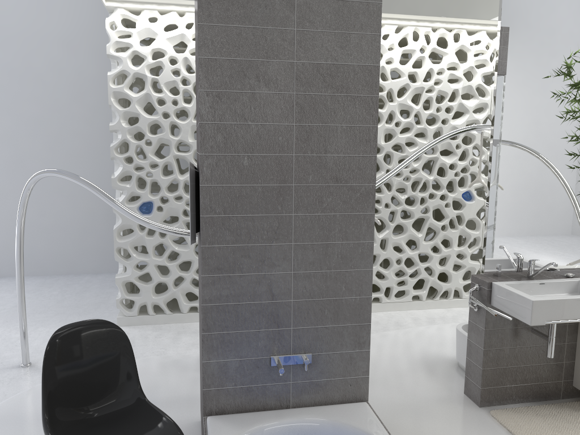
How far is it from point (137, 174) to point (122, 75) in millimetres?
1007

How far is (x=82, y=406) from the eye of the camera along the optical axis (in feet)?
7.74

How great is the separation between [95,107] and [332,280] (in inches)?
224

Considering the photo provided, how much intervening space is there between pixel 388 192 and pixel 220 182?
3614 millimetres

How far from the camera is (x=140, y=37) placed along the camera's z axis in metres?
4.81

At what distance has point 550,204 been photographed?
3336 mm

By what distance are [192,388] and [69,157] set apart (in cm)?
460

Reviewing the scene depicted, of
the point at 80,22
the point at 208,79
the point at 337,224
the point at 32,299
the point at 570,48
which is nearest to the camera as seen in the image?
the point at 208,79

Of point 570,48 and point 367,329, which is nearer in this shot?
point 367,329

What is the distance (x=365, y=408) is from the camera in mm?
2366

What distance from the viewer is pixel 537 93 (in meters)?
3.20

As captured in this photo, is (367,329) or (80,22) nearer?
(367,329)

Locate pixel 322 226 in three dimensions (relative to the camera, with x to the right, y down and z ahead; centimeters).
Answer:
(15, 4, 229)

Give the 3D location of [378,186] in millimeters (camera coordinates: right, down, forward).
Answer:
(774, -274, 4385)

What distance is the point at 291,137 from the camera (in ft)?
7.25

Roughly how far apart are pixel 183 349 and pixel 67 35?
467 cm

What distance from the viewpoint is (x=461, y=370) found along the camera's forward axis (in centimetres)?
385

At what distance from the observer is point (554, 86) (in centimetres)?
322

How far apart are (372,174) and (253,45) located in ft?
2.55

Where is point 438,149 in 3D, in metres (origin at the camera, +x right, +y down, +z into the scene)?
(1.63, -0.75, 5.54)

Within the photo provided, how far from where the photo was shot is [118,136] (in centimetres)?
491

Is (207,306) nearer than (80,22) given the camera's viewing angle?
Yes

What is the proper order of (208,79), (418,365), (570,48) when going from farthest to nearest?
(418,365) > (570,48) > (208,79)
